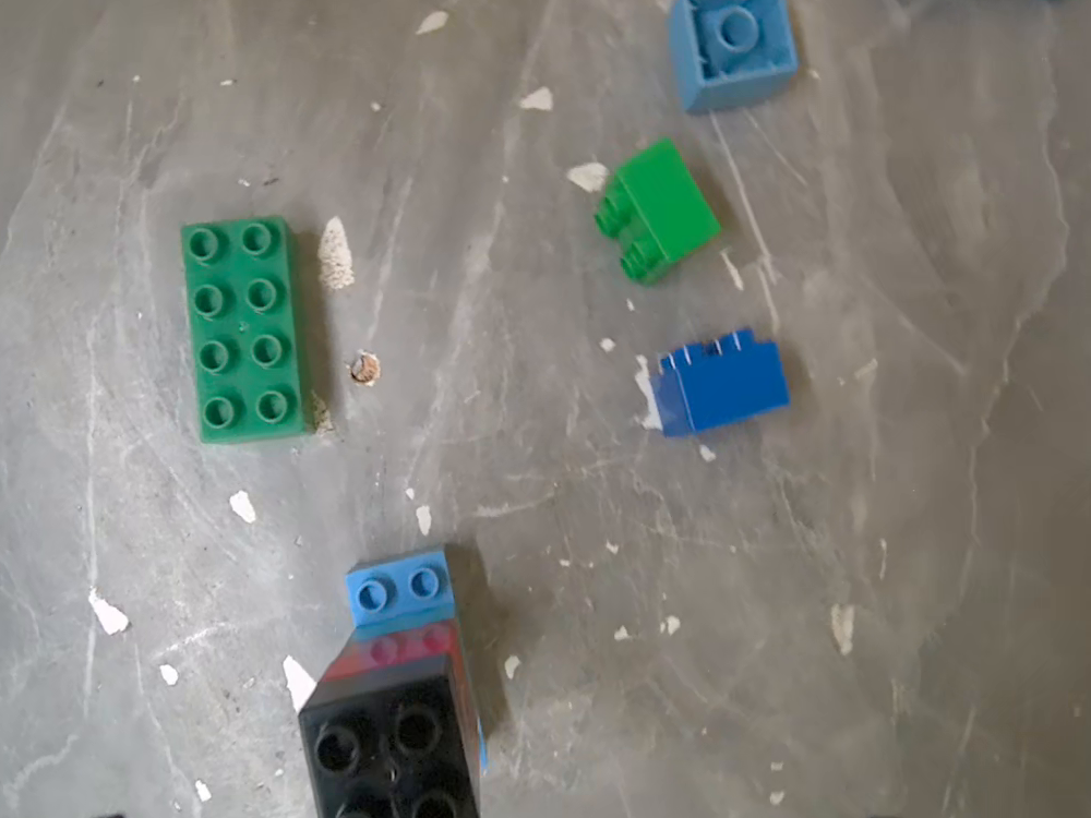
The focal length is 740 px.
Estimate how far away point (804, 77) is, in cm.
25.4
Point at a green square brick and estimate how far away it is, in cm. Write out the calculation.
Pixel: (235, 257)
Opposite edges: (191, 335), (295, 325)
Size in the image = sqrt((295 - 191)**2 + (335 - 325)**2) = 104 px
Actual size ~ 3.2 cm
Depth = focal length * actual size / size in the image = 740 * 3.2 / 104 = 22.8 cm
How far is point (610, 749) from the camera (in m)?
0.25
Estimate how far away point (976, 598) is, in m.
0.25
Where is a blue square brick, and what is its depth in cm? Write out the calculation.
Pixel: (403, 593)
Opposite edges: (350, 605), (450, 582)
Size in the image = sqrt((450 - 350)**2 + (605 - 582)**2) = 103 px
Actual size ~ 3.2 cm
Depth = focal length * actual size / size in the image = 740 * 3.2 / 103 = 23.0 cm
